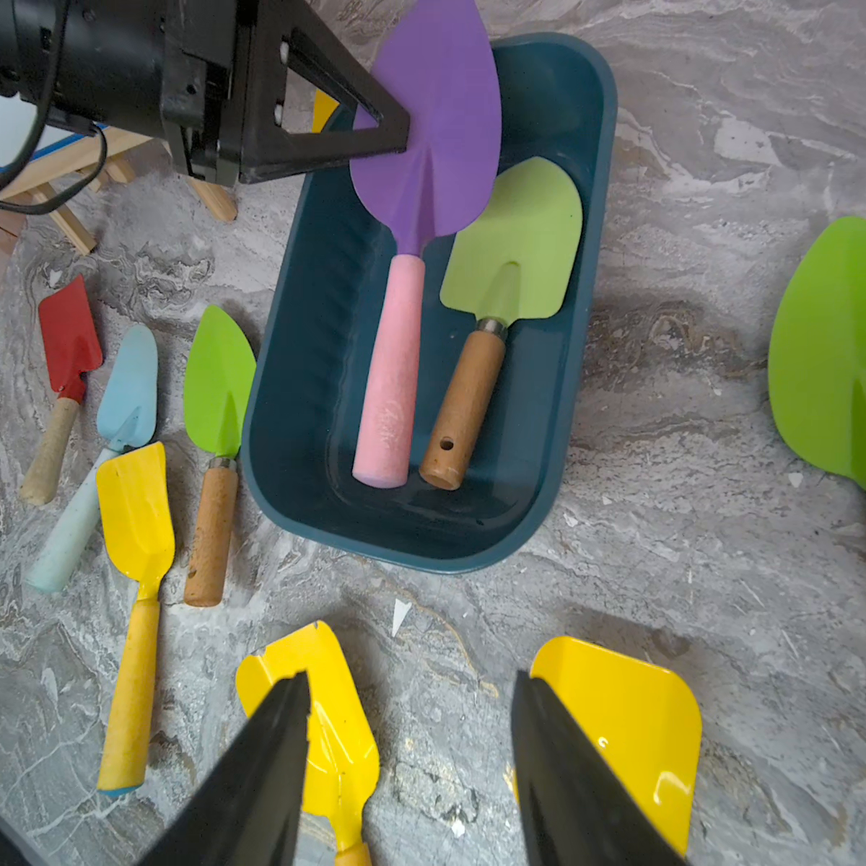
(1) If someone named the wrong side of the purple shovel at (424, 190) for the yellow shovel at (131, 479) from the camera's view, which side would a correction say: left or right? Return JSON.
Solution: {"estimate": "left"}
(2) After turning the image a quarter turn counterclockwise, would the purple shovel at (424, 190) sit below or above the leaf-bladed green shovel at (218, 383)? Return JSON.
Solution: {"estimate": "above"}
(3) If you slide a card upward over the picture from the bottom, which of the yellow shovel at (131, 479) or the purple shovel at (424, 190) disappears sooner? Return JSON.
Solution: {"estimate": "the yellow shovel"}
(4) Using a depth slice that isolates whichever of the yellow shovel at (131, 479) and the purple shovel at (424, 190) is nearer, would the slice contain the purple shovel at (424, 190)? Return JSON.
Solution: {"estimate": "yes"}
